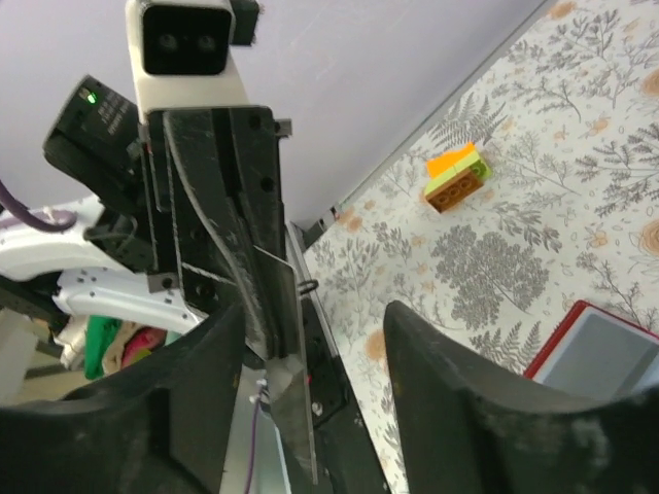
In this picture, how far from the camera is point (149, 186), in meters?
0.224 meters

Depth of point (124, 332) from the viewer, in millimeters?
947 millimeters

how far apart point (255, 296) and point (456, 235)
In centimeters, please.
40.3 centimeters

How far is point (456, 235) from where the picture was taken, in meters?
0.538 meters

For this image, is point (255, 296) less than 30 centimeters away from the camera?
yes

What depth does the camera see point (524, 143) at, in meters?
0.537 meters

